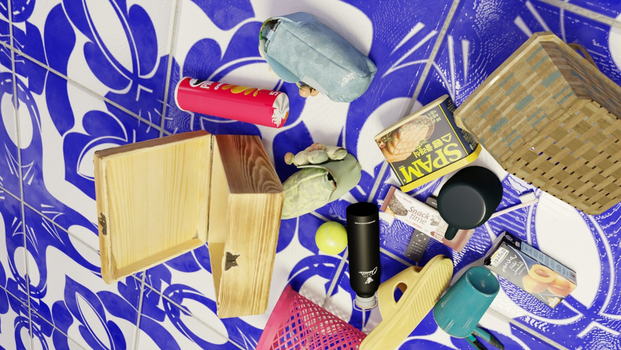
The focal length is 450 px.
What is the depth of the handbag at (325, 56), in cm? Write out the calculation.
Opposite edges: (262, 23), (364, 92)
Physical span parallel to the image plane ≈ 20.2 cm
Span in the image = √((364 − 262)² + (92 − 23)²) = 123 px
Depth = focal length × physical span ÷ span in the image = 450 × 20.2 ÷ 123 = 73.9 cm
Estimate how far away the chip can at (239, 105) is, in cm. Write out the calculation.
Opposite edges: (174, 92), (289, 111)
Physical span parallel to the image plane ≈ 22.4 cm
Span in the image = √((289 − 174)² + (111 − 92)²) = 117 px
Depth = focal length × physical span ÷ span in the image = 450 × 22.4 ÷ 117 = 86.2 cm
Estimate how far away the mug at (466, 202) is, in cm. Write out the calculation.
Opposite edges: (470, 166), (470, 229)
Physical span parallel to the image plane ≈ 10.1 cm
Span in the image = 229 − 166 = 63 px
Depth = focal length × physical span ÷ span in the image = 450 × 10.1 ÷ 63 = 72.1 cm
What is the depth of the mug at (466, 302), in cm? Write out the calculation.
Opposite edges: (493, 274), (442, 330)
Physical span parallel to the image plane ≈ 13.1 cm
Span in the image = √((493 − 442)² + (330 − 274)²) = 76 px
Depth = focal length × physical span ÷ span in the image = 450 × 13.1 ÷ 76 = 77.6 cm
